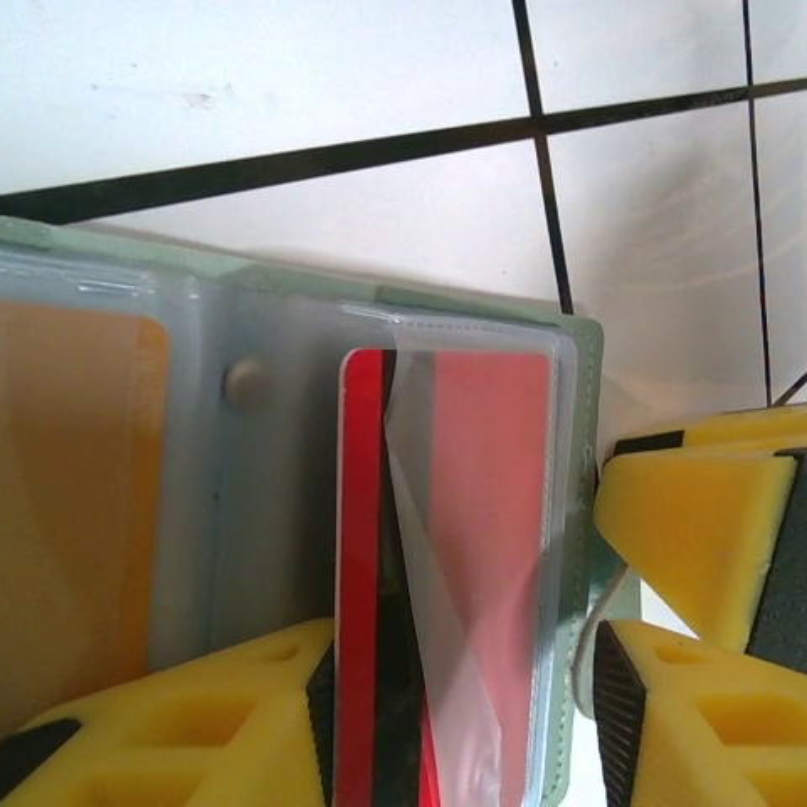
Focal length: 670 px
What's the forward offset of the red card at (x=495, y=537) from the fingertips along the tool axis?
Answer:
0.02 m
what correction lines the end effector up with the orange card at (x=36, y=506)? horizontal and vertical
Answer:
left 0.05 m, then up 0.03 m
